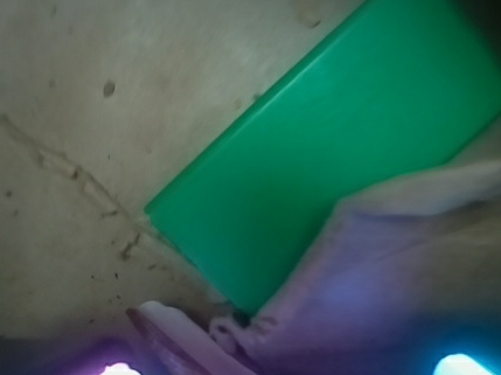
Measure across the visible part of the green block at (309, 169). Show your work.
Physical size ~ 6.1 cm
Edges: (199, 269), (469, 25)
Apparent size = sqrt((469 - 199)**2 + (269 - 25)**2) = 364 px
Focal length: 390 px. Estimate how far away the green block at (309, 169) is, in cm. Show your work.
Depth = focal length * physical size / apparent size = 390 * 6.1 / 364 = 6.5 cm
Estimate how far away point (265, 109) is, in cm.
6.2
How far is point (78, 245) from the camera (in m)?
0.077
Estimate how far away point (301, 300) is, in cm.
7.0
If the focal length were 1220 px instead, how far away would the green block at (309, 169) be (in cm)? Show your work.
Depth = focal length * physical size / apparent size = 1220 * 6.1 / 364 = 20.4 cm
